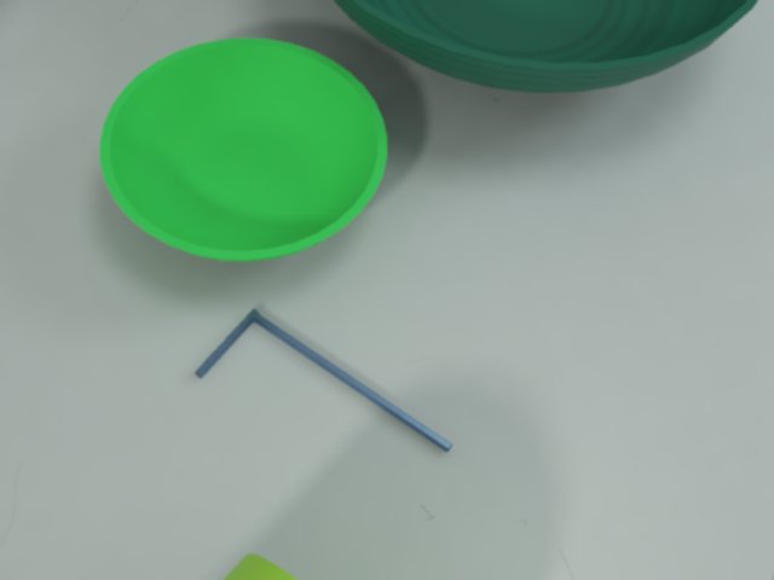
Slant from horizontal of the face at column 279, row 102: 40°
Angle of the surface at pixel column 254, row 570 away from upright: 39°
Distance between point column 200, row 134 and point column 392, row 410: 11.5 centimetres
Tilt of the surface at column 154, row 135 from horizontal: 46°
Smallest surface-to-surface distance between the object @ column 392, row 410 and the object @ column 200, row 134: 1.5 centimetres
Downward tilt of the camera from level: 59°
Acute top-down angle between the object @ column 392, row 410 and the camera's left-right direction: 35°
